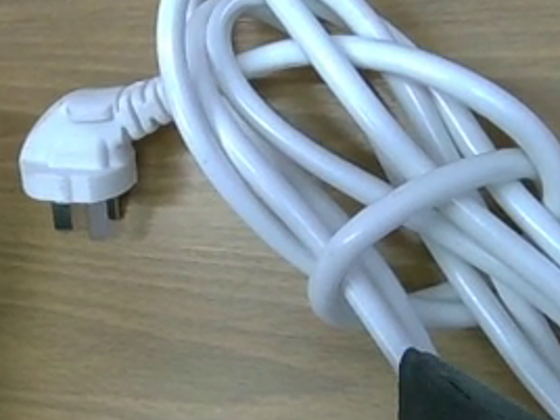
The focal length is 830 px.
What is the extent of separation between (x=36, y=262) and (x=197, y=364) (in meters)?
0.068

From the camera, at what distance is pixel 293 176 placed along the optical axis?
0.685ft

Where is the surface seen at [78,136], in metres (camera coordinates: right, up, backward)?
(-0.058, 0.021, -0.233)

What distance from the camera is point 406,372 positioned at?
0.149 meters

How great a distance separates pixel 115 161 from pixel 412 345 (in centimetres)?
10.0

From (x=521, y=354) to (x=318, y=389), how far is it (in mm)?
62

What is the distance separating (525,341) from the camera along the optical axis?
20.1 centimetres

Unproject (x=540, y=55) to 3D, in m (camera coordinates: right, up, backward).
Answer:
(0.064, 0.038, -0.216)

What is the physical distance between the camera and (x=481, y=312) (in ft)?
0.671

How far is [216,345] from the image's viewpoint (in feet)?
0.821

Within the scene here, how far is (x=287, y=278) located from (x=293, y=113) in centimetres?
4.7

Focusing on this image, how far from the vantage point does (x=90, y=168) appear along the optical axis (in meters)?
0.235

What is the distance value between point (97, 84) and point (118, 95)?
0.123ft

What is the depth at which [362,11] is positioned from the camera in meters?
0.201

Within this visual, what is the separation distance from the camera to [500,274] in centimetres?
19.7

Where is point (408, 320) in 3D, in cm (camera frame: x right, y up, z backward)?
(3.0, -2.6, -19.9)

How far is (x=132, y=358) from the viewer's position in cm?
26.1
